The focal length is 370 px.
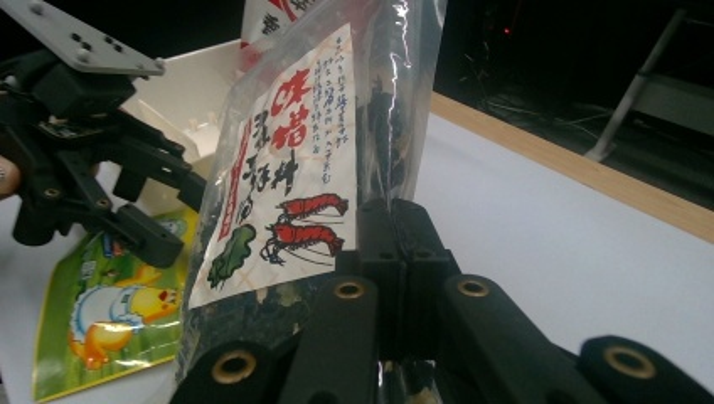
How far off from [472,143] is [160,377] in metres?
0.404

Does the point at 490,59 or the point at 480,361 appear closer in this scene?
the point at 480,361

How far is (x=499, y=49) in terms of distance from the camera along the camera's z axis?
1.834 meters

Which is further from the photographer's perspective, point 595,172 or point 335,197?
point 595,172

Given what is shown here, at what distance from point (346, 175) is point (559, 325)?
24.6 centimetres

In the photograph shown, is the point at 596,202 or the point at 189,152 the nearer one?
the point at 189,152

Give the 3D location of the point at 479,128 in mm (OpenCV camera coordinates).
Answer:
(176, -106, 520)

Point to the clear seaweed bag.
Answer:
(287, 169)

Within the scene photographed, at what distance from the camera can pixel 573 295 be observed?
0.301 metres

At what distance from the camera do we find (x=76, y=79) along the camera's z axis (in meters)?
0.202

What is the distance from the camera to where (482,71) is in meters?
1.844

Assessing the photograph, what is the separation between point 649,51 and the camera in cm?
146.8

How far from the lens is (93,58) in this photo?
0.678 ft

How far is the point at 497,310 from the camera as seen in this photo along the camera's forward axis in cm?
6.4

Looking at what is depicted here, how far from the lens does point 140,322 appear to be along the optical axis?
0.252 meters

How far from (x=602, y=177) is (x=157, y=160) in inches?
18.98

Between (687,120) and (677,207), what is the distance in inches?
52.90

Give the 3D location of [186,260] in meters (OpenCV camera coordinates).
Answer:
(-0.134, 0.045, 0.289)
